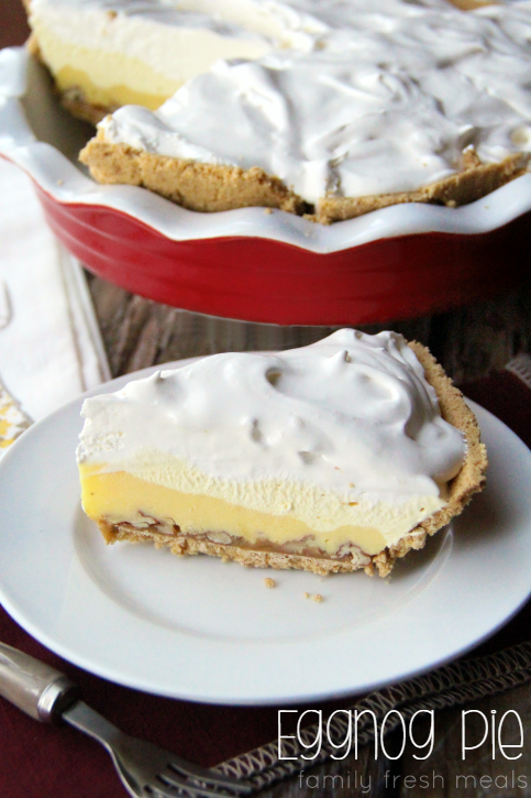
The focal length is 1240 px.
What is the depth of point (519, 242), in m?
0.462
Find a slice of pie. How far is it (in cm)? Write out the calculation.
Pixel: (286, 455)
Opposite edges: (81, 468), (480, 445)
Size in pixels = √((480 - 81)² + (468 - 445)²) = 400 px
True size ≈ 12.3 cm
Distance = focal length × true size / size in pixels = 1240 × 12.3 / 400 = 38.1 cm
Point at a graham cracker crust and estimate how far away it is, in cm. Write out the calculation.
Pixel: (339, 566)
Opposite edges: (111, 543), (484, 450)
Size in pixels = √((484 - 111)² + (543 - 450)²) = 384 px
True size ≈ 12.1 cm
Distance = focal length × true size / size in pixels = 1240 × 12.1 / 384 = 39.1 cm
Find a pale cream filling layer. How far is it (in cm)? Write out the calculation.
Pixel: (247, 507)
Opposite edges: (83, 488), (435, 511)
Size in pixels = √((435 - 83)² + (511 - 488)²) = 353 px
True size ≈ 11.0 cm
Distance = focal length × true size / size in pixels = 1240 × 11.0 / 353 = 38.6 cm
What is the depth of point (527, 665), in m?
0.363
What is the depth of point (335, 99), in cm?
48.7
